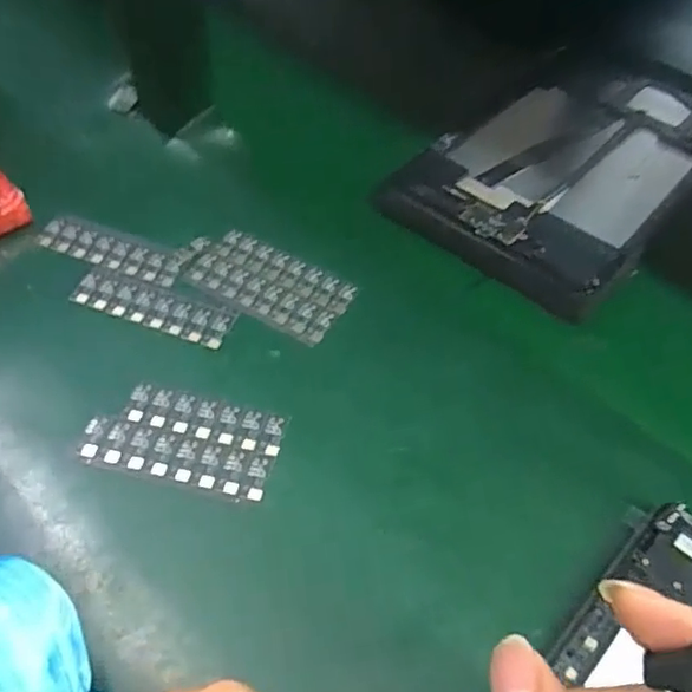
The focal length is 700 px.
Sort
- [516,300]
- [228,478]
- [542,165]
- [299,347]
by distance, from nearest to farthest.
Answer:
[228,478], [299,347], [516,300], [542,165]

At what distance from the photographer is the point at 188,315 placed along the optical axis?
395mm

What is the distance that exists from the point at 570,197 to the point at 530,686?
35.0cm

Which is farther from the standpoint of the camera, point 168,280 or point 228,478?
point 168,280

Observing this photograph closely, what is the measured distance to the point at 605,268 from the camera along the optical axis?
409 millimetres

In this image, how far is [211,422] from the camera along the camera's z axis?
0.35m

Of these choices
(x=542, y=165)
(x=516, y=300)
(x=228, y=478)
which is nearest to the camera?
(x=228, y=478)

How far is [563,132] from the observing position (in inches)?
19.17

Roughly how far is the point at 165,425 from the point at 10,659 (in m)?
0.14

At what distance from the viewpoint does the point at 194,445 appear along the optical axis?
343 millimetres

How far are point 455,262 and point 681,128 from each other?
21.2 centimetres

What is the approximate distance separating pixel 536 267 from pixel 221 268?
0.19 m

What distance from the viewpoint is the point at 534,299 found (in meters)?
0.42

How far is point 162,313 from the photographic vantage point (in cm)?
39.5

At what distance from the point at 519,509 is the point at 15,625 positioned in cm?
22.6

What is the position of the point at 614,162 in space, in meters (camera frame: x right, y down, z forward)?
(0.183, -0.125, 0.475)

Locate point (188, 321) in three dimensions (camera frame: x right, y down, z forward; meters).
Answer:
(-0.089, -0.014, 0.393)

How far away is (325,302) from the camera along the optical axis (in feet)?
1.33

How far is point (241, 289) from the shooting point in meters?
0.41

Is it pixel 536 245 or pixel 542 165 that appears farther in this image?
pixel 542 165

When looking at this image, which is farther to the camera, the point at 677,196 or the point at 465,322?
the point at 677,196

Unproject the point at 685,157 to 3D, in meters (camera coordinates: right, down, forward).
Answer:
(0.235, -0.130, 0.483)

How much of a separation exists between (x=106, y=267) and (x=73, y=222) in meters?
0.04
